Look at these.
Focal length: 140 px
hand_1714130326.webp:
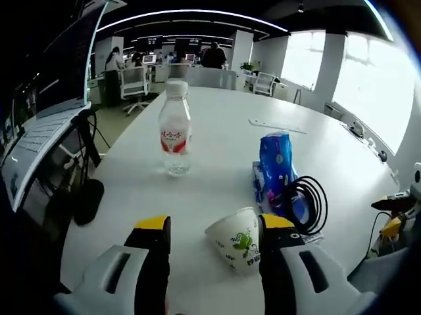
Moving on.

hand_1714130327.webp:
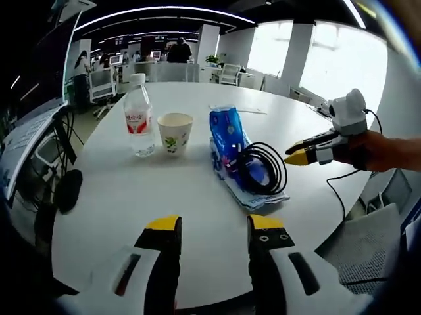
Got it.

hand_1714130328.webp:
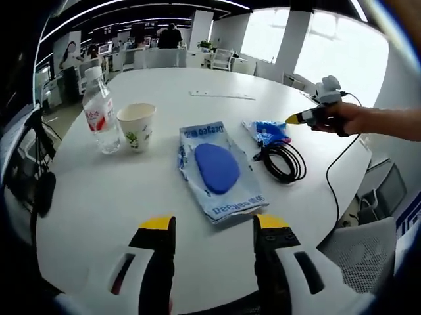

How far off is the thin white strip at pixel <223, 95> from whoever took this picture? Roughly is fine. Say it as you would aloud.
Fifty-three centimetres.
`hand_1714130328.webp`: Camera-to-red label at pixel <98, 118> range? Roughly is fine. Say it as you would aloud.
Seventeen centimetres.
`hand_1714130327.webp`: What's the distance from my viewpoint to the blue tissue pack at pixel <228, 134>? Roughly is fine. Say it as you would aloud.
Twenty-nine centimetres.
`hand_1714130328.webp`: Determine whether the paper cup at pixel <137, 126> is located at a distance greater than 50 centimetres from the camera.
No.
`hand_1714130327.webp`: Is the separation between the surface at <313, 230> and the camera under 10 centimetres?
No.
